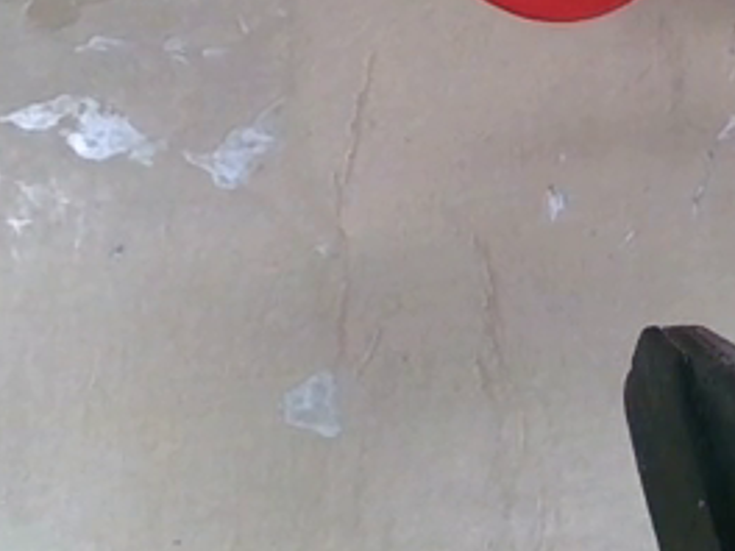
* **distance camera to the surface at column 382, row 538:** 329 millimetres
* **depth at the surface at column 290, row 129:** 321 millimetres
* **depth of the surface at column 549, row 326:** 331 millimetres
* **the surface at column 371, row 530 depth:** 329 millimetres
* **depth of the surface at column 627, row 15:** 329 millimetres
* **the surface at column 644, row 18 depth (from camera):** 330 millimetres
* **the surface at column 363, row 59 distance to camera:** 322 millimetres
